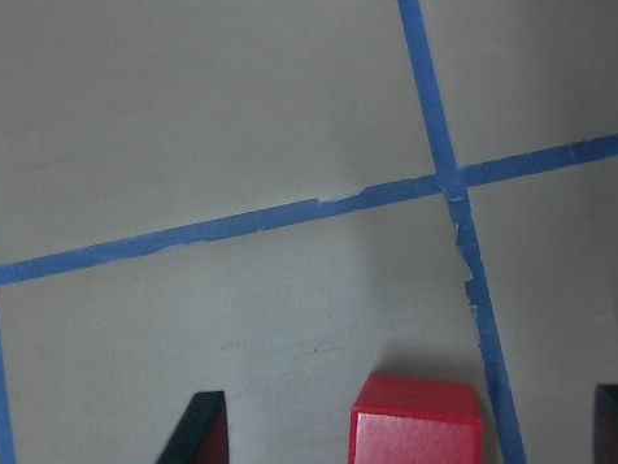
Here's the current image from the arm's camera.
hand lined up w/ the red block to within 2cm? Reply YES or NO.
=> NO.
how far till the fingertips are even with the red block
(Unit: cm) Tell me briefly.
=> To be level with the red block, the gripper must still advance 5.9cm.
